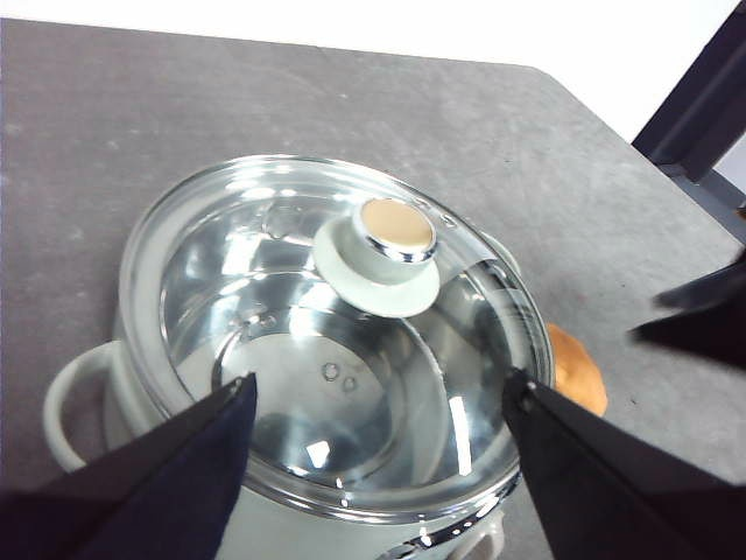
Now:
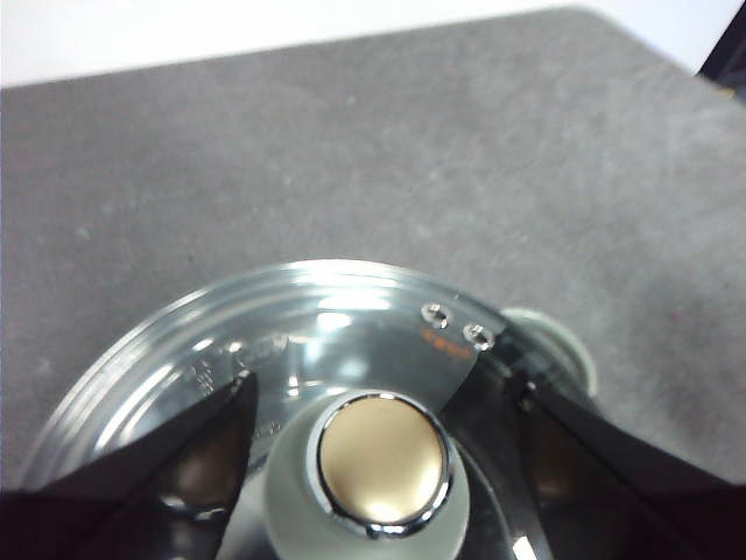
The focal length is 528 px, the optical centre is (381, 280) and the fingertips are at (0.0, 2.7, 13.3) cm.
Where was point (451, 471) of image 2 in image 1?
[436, 243]
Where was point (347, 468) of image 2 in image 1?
[378, 223]
